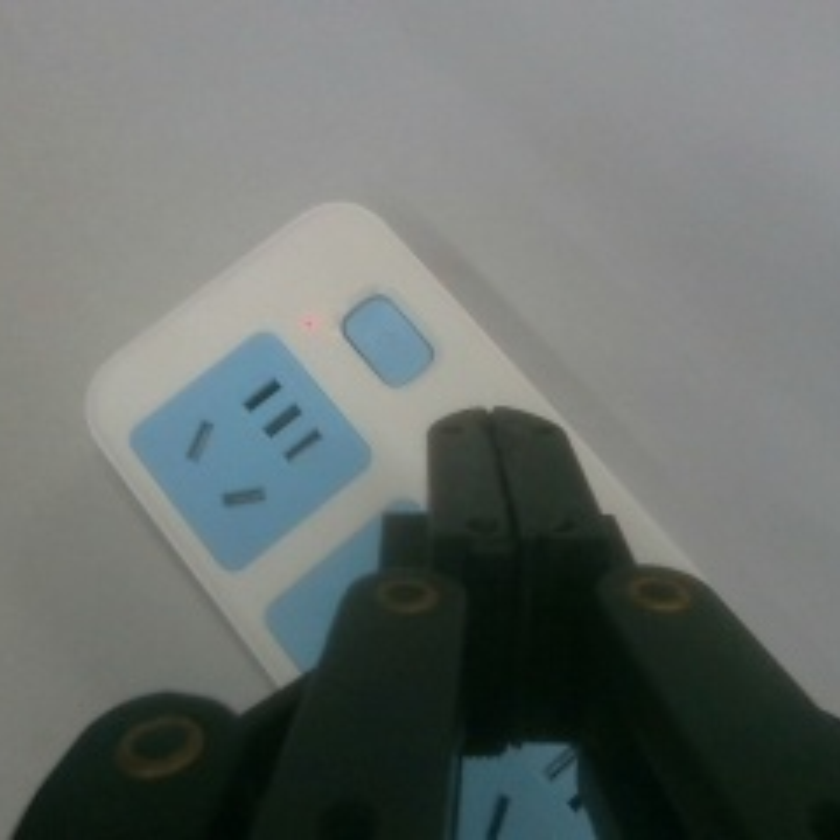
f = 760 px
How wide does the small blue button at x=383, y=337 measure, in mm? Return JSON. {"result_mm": 11}
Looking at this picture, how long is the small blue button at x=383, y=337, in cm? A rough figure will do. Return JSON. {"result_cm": 2}
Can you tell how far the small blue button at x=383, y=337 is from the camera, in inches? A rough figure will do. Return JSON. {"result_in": 6}
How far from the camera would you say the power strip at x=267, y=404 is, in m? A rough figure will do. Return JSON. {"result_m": 0.14}
